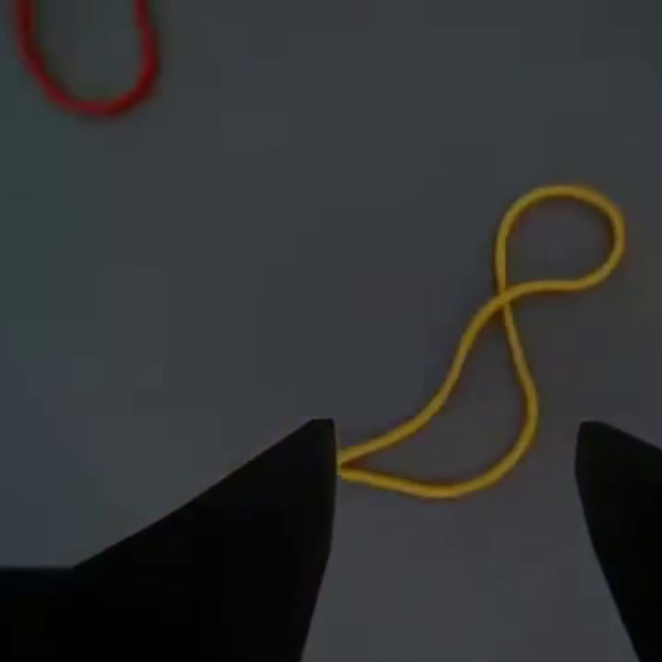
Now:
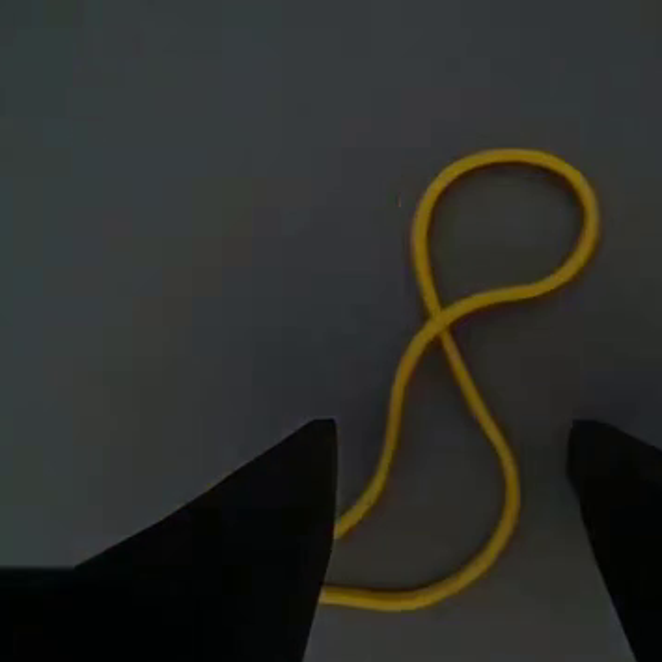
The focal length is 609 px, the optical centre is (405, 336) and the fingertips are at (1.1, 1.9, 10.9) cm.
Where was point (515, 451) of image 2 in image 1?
[538, 394]
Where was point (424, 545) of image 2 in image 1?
[461, 452]
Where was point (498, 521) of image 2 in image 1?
[517, 440]
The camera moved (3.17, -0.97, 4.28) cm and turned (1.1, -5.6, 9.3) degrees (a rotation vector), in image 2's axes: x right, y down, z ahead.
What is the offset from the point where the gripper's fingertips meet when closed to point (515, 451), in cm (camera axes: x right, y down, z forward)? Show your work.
Same point in image 1: (538, 394)
Lens distortion: small
Without the rotation = (538, 394) rotated by (-1.1, 5.6, -9.3) degrees = (611, 380)
Parallax in x = 611 - 515 = 96 px
Pixels from centre = 611 - 405 = 206 px
Depth = (focal length * move right - pixels from centre * move ahead) / parallax = (609 * 3.17 - 206 * 4.28) / 96 = (1930.53 - 881.68) / 96 = 1048.85 / 96 = 10.9 cm
Right of the camera = (x - centre x) * depth / focal length = (515 - 405) * 10.9 / 609 = 2.0 cm
Down from the camera = (y - centre y) * depth / focal length = (451 - 336) * 10.9 / 609 = 2.1 cm
Offset = (right, down, depth) - fingertips = (2.0, 2.1, 10.9) - (1.1, 1.9, 10.9) = (0.9, 0.2, 0.0) cm
Is that point where the fingertips would close? yes
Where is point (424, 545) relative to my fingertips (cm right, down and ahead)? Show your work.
Same point in image 1: (461, 452)
Lens distortion: small
Without the rotation = (461, 452) rotated by (-1.1, 5.6, -9.3) degrees = (541, 450)
Parallax in x = 541 - 424 = 117 px
Pixels from centre = 541 - 405 = 136 px
Depth = (focal length * move right - pixels from centre * move ahead) / parallax = (609 * 3.17 - 136 * 4.28) / 117 = (1930.53 - 582.08) / 117 = 1348.45 / 117 = 11.5 cm
Right of the camera = (x - centre x) * depth / focal length = (424 - 405) * 11.5 / 609 = 0.4 cm
Down from the camera = (y - centre y) * depth / focal length = (545 - 336) * 11.5 / 609 = 3.9 cm
Offset = (right, down, depth) - fingertips = (0.4, 3.9, 11.5) - (1.1, 1.9, 10.9) = (-0.7, 2.0, 0.6) cm
Is that point where the fingertips would close? no
